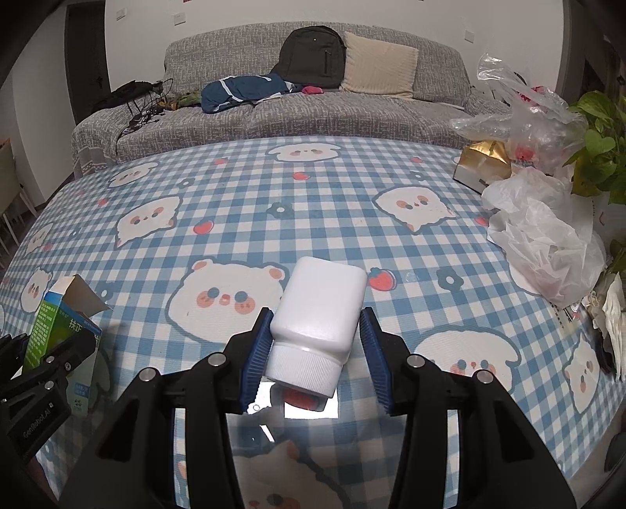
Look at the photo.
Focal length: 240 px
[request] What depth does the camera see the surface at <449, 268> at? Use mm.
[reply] roughly 213 mm
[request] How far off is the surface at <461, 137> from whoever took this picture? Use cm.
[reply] roughly 79.0 cm
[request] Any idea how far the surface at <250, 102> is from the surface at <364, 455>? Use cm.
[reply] roughly 112.5 cm
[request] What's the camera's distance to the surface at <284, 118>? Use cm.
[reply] roughly 72.1 cm
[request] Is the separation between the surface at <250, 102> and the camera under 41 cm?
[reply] no
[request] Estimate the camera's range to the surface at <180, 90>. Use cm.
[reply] roughly 97.1 cm
